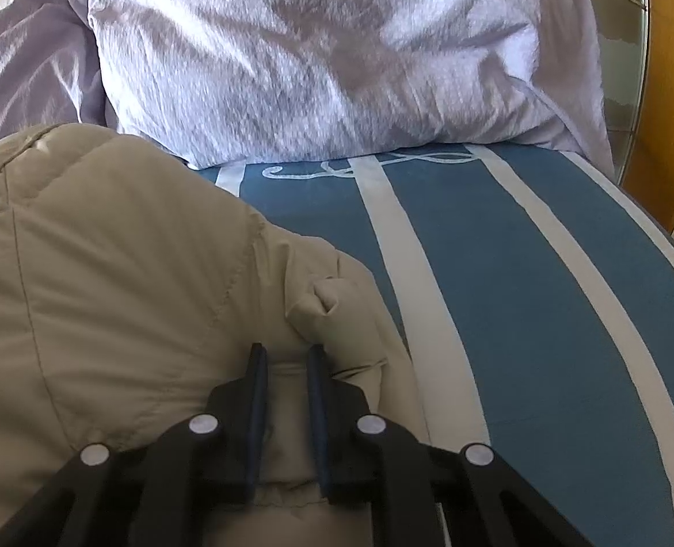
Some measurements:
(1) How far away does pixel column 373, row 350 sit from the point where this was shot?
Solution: Somewhere near 12.0 centimetres.
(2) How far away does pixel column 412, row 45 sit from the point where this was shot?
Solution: Somewhere near 28.6 centimetres.
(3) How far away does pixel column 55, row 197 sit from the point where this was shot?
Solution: Somewhere near 8.9 centimetres.
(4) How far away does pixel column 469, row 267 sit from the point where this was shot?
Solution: Somewhere near 21.7 centimetres.
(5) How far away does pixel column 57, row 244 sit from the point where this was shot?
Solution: Somewhere near 8.6 centimetres.
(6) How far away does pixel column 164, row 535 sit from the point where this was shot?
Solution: Somewhere near 4.3 centimetres.
